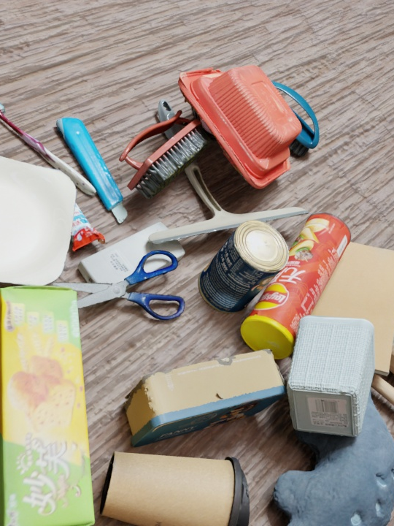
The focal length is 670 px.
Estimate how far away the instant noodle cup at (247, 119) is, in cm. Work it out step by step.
Edge pixels: (185, 71), (269, 184)
Actual size across the view ≈ 19.4 cm
Size in the image = √((269 - 185)² + (184 - 71)²) = 141 px
Depth = focal length × actual size / size in the image = 670 × 19.4 / 141 = 92.2 cm
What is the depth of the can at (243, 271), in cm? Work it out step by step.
Edge pixels: (275, 229), (212, 306)
Actual size across the view ≈ 12.5 cm
Size in the image = √((275 - 212)² + (306 - 229)²) = 99 px
Depth = focal length × actual size / size in the image = 670 × 12.5 / 99 = 84.6 cm
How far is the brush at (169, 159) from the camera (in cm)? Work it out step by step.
Edge pixels: (127, 187), (199, 119)
Actual size across the view ≈ 12.8 cm
Size in the image = √((199 - 127)² + (187 - 119)²) = 99 px
Depth = focal length × actual size / size in the image = 670 × 12.8 / 99 = 86.6 cm
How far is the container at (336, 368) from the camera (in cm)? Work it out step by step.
Edge pixels: (330, 316), (330, 435)
Actual size across the view ≈ 13.6 cm
Size in the image = 435 - 316 = 119 px
Depth = focal length × actual size / size in the image = 670 × 13.6 / 119 = 76.6 cm
